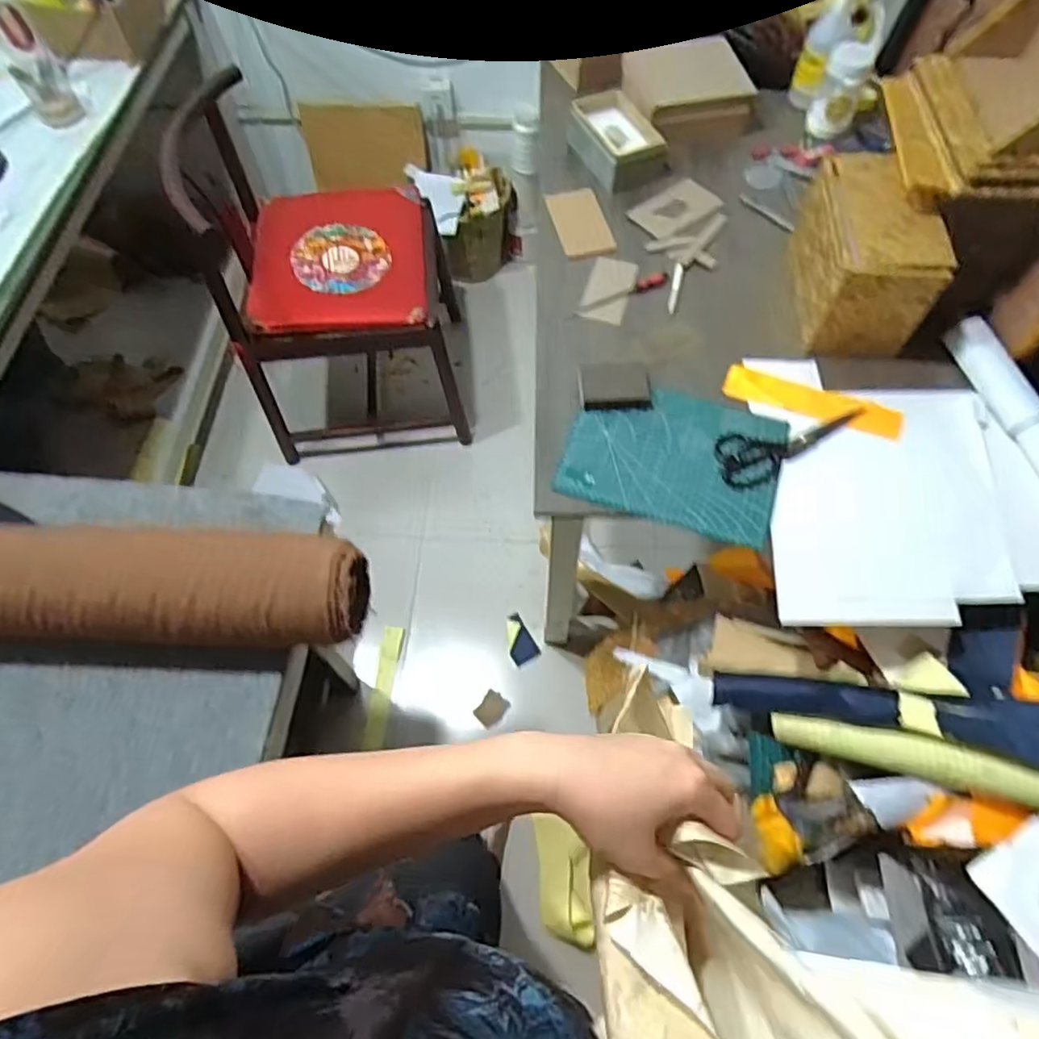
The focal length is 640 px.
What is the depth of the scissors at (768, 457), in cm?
90.7
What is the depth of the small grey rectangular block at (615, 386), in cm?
94.5
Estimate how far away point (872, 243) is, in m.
0.880
